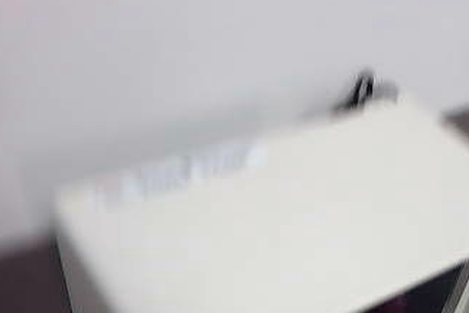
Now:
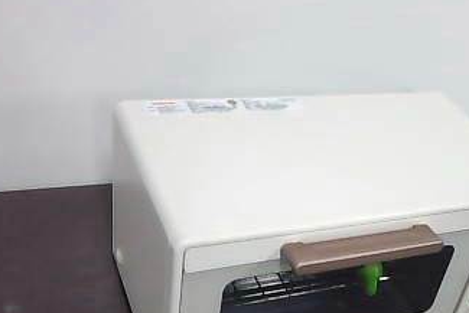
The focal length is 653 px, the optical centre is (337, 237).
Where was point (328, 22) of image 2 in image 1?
[268, 16]
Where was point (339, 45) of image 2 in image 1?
[283, 37]
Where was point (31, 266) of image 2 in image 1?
out of view
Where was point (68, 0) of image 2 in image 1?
out of view
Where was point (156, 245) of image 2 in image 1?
out of view
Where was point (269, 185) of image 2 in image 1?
[254, 277]
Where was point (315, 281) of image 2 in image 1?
out of view
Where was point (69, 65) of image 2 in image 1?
out of view
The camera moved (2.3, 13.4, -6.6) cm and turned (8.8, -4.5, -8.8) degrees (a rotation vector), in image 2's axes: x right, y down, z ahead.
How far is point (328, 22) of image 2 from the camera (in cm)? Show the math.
In image 1: (268, 16)
Lens distortion: small
Corrected for the turn = (268, 16) rotated by (-8.8, 4.5, 8.8) degrees = (347, 120)
Disparity in y = 120 − 22 = 98 px
Pixels from centre = 120 − 237 = -117 px
Depth = (focal length × move down − pixels from centre × move ahead) / disparity = (653 × 13.4 − (-117) × (-6.6)) / 98 = (8750.2 − 772.2) / 98 = 7978 / 98 = 81.4 cm
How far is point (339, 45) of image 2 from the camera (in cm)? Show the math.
In image 1: (283, 37)
Lens distortion: small
Corrected for the turn = (283, 37) rotated by (-8.8, 4.5, 8.8) degrees = (358, 141)
Disparity in y = 141 − 45 = 96 px
Pixels from centre = 141 − 237 = -96 px
Depth = (focal length × move down − pixels from centre × move ahead) / disparity = (653 × 13.4 − (-96) × (-6.6)) / 96 = (8750.2 − 633.6) / 96 = 8116.6 / 96 = 84.5 cm
